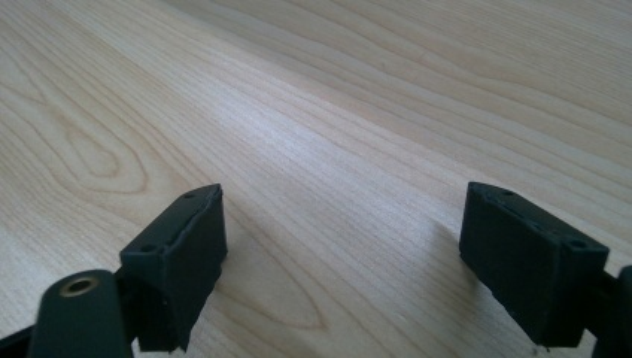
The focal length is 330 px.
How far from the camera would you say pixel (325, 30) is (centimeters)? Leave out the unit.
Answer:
15.3
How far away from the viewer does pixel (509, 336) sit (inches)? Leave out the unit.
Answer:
3.6
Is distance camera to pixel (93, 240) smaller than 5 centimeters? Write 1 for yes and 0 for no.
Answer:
0
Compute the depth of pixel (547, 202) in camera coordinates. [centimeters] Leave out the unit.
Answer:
11.1
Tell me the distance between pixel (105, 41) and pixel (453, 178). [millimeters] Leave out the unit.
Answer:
164
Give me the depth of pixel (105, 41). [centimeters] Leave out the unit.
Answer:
14.9
